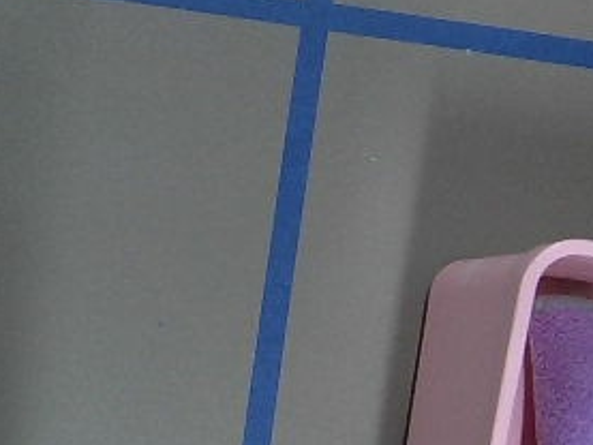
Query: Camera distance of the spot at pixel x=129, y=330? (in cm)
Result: 34.8 cm.
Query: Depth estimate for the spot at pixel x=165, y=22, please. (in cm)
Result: Close to 34.9 cm.
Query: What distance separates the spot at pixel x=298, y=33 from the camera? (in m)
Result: Roughly 0.357 m.
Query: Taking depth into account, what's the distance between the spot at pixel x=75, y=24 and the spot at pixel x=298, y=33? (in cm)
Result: Roughly 8.0 cm in a straight line.
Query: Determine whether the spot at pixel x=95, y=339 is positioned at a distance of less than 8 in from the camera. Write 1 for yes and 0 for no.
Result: 0
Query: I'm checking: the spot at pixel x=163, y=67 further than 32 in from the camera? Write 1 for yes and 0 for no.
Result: 0
